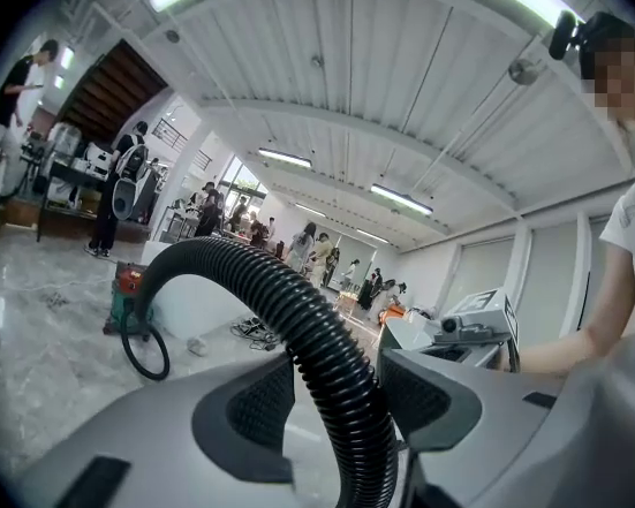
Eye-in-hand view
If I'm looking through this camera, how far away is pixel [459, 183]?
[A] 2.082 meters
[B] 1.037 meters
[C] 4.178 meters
[A]
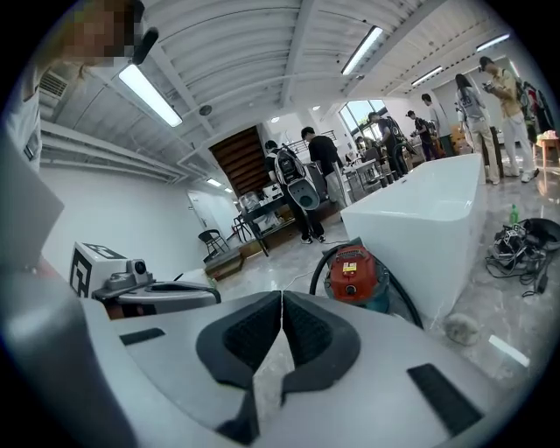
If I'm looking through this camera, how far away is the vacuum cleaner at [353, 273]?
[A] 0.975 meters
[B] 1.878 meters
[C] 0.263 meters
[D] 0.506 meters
[D]
